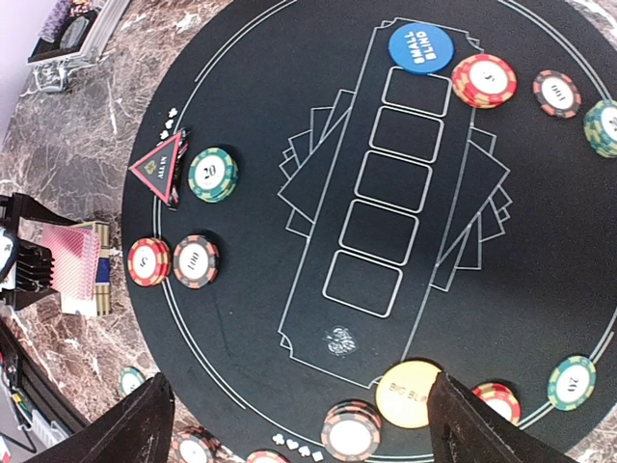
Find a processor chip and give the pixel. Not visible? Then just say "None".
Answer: None
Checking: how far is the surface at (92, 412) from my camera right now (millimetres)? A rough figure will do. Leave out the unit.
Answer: 283
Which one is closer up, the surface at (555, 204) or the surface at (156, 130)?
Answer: surface at (555, 204)
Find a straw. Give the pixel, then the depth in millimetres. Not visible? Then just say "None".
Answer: None
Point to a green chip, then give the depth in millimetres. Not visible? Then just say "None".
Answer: (213, 174), 242 millimeters
